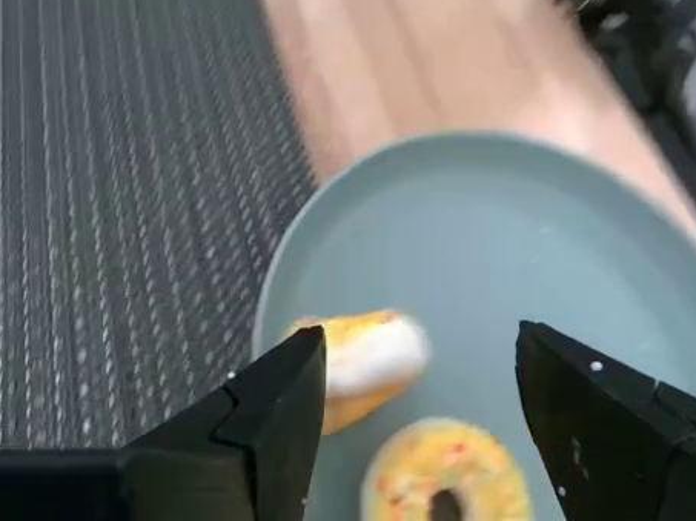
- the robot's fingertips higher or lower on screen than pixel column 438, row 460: higher
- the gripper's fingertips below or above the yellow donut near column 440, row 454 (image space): above
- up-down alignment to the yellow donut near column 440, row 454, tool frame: 4.7 centimetres down
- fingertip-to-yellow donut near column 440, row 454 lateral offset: 0.9 centimetres right
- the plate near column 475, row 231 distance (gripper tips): 10.4 centimetres
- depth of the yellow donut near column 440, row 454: 14.1 centimetres
